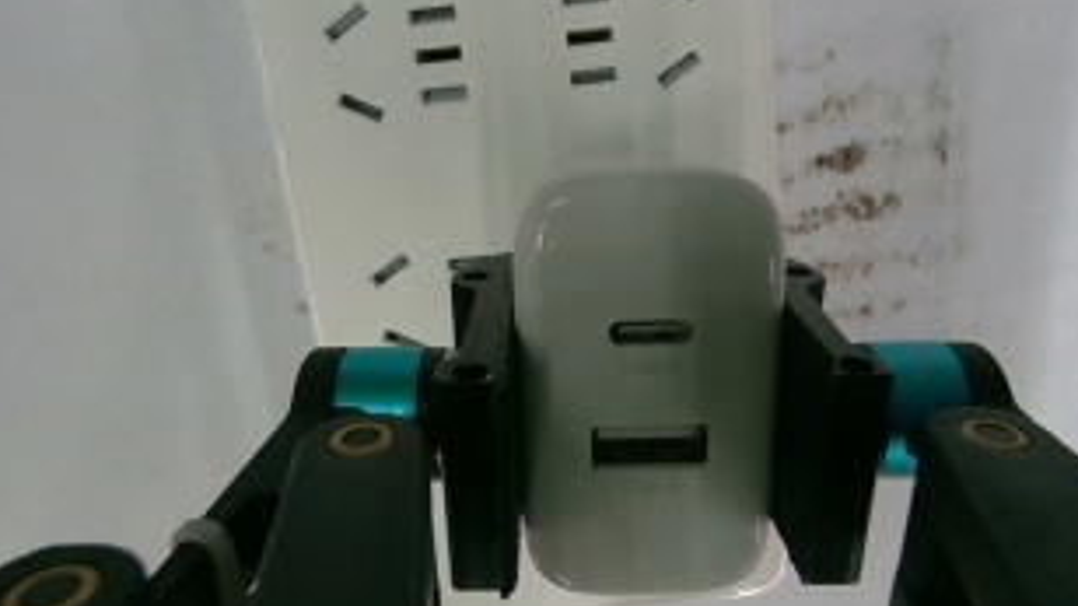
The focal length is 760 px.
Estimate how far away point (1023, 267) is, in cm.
16.7
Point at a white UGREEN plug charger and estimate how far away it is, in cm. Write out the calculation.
Position in the image: (652, 246)
Opposite edges: (649, 173), (649, 590)
Size in pixels = 590 - 173 = 417 px
True size ~ 5.4 cm
Depth = focal length * true size / size in pixels = 760 * 5.4 / 417 = 9.8 cm
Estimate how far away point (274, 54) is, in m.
0.126
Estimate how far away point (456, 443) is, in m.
0.083
